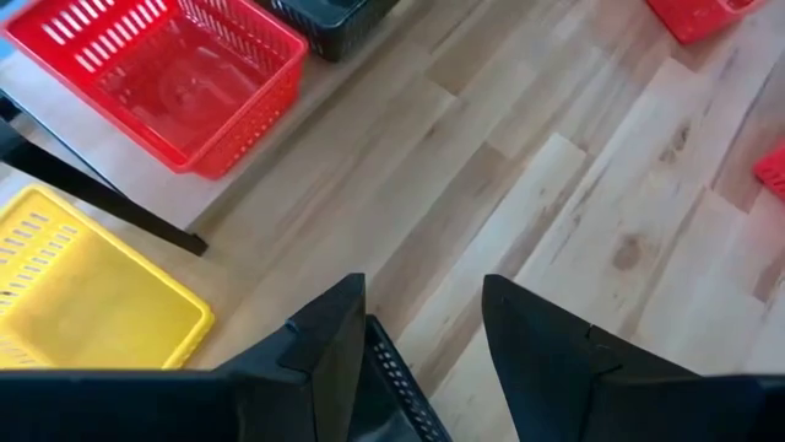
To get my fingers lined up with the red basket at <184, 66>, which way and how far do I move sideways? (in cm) Left 17.7 cm
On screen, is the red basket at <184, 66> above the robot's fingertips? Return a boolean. True
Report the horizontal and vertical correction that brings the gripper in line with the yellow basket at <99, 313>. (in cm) Left 22.8 cm and down 10.5 cm
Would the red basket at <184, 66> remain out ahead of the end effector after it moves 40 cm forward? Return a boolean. False
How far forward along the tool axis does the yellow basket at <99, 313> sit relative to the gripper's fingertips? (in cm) About 15.2 cm
